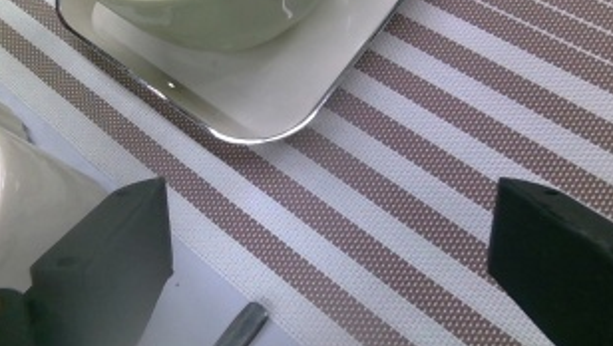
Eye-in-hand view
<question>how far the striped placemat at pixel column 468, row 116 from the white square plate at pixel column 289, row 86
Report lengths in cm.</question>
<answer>7.6 cm</answer>
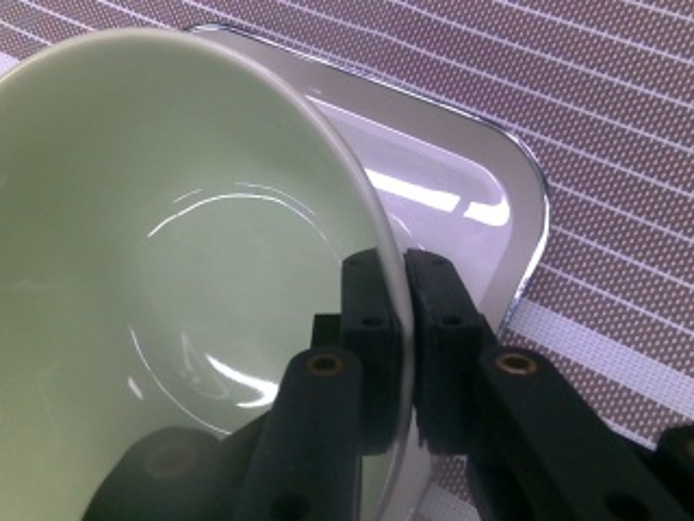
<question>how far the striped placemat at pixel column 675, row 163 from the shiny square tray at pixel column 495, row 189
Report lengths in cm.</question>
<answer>5.5 cm</answer>
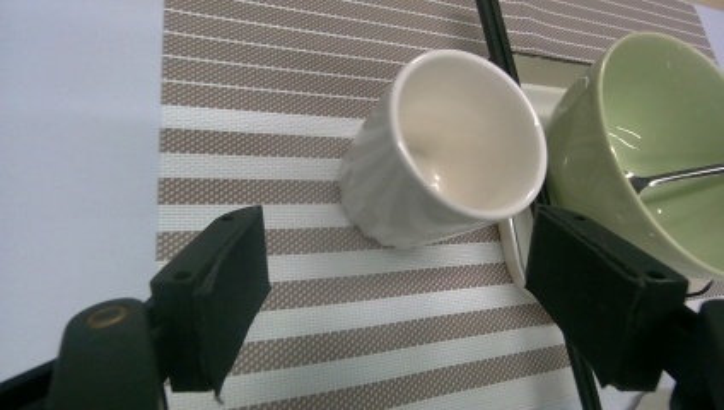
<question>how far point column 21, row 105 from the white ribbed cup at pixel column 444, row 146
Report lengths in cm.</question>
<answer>17.4 cm</answer>
